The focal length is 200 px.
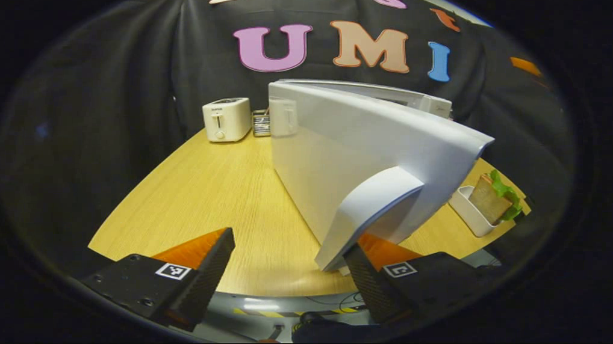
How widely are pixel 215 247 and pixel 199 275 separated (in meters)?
0.033

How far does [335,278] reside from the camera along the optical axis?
21.7 cm

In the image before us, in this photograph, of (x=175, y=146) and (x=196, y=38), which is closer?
(x=196, y=38)

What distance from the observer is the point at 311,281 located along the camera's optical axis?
21.2 cm

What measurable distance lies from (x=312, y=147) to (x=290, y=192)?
161mm

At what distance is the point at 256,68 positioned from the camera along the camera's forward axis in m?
0.642

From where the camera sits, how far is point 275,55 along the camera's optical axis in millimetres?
613

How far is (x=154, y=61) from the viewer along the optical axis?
46.1 cm

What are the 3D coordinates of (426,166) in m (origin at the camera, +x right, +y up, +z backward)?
(0.064, 0.002, -0.088)

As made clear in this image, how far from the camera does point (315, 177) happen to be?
0.222 metres

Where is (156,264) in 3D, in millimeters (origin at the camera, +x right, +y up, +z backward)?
(-74, -57, -65)

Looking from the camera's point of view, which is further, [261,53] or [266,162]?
[261,53]

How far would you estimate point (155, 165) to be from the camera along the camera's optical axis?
64.6 centimetres

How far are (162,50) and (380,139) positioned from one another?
914mm

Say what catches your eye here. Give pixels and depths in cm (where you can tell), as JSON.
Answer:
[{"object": "small white container", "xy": [468, 210]}, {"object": "door", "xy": [368, 153], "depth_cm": 12.8}, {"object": "sandwich", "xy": [492, 198]}]

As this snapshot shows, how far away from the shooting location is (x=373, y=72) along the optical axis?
0.676 metres

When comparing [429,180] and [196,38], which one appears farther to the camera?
[196,38]

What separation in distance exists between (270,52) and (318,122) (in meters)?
0.650
